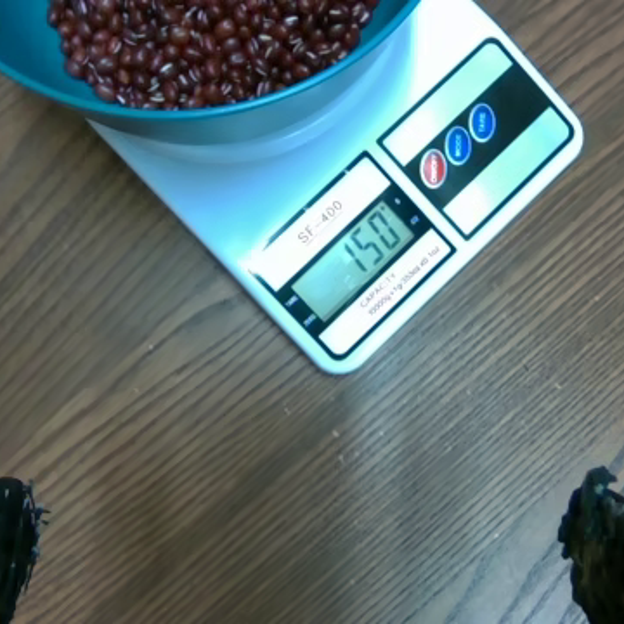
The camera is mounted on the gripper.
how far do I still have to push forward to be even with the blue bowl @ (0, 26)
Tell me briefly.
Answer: Roughly 13.1 centimetres ahead of the tips.
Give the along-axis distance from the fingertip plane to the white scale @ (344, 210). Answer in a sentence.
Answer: The white scale @ (344, 210) is 15.2 centimetres ahead.
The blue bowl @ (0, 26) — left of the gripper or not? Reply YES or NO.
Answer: YES
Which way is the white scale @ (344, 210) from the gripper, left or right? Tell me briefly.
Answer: From what I can see, right.
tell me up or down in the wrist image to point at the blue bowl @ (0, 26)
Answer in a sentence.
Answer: That's a move up.
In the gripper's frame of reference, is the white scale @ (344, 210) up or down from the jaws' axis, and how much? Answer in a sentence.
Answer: It's 0.9 centimetres up.
